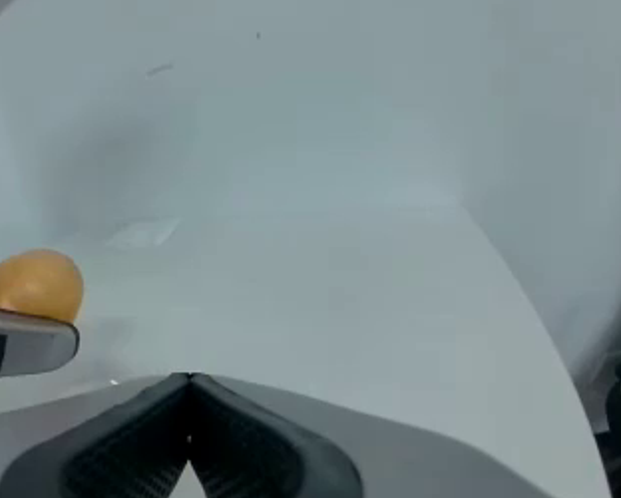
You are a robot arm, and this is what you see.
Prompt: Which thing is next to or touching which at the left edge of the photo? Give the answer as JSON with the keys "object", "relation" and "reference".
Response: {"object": "rounded orange object", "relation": "just above and touching in view", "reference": "grey piece with a rounded end"}

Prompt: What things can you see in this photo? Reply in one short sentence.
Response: I can see a rounded orange object, a grey rounded piece beside it, a white surface with white walls, and black gripper fingers.

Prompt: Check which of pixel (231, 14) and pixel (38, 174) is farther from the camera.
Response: Pixel (38, 174)

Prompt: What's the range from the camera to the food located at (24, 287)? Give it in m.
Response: 0.112 meters

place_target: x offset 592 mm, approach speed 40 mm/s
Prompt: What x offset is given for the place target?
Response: 592 mm

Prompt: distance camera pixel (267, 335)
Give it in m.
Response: 0.281 meters

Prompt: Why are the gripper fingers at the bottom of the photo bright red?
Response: They aren't red; they're black.

